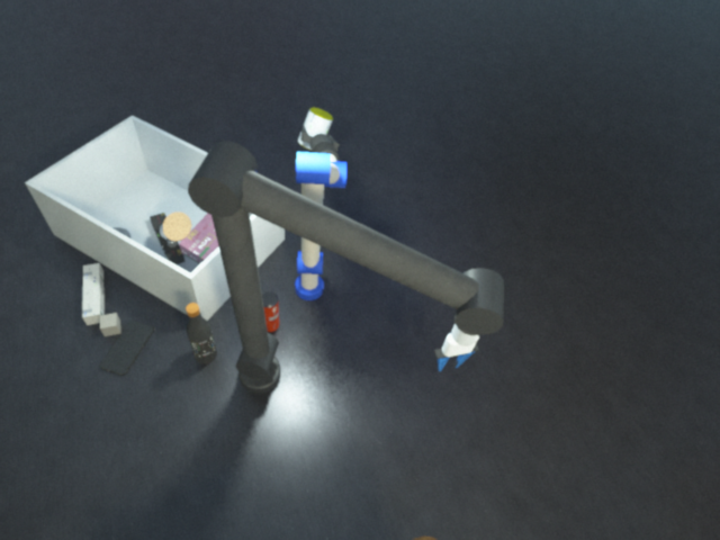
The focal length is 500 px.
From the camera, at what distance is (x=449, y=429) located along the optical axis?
4.364 ft

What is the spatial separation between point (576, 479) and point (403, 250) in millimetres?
846

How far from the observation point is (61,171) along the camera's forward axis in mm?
1494

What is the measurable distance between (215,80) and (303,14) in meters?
0.76

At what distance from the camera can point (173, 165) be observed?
170.3 cm

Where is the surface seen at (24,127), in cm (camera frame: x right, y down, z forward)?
(-125.9, -53.3, 188.7)

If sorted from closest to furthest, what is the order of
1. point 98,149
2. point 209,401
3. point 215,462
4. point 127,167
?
point 215,462 → point 209,401 → point 98,149 → point 127,167

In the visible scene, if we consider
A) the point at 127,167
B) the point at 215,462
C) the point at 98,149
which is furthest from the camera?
the point at 127,167

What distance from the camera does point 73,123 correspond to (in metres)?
1.93

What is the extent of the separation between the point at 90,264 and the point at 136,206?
0.29 meters

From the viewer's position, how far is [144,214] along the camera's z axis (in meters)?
1.68

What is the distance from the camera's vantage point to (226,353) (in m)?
1.40

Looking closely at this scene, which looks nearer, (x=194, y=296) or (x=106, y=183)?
(x=194, y=296)

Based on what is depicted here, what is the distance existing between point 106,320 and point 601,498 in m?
1.38

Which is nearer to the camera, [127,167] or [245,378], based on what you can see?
[245,378]

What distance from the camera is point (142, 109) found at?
6.637 feet

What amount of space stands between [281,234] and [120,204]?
0.56 m

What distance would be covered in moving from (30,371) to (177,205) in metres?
0.68

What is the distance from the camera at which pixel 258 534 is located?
3.717 ft

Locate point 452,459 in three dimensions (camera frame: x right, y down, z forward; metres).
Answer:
(0.236, 0.483, 1.282)

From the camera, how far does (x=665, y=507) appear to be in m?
1.26

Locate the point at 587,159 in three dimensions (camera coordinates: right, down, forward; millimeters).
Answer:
(958, -466, 2118)

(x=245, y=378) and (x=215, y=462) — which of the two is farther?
(x=245, y=378)
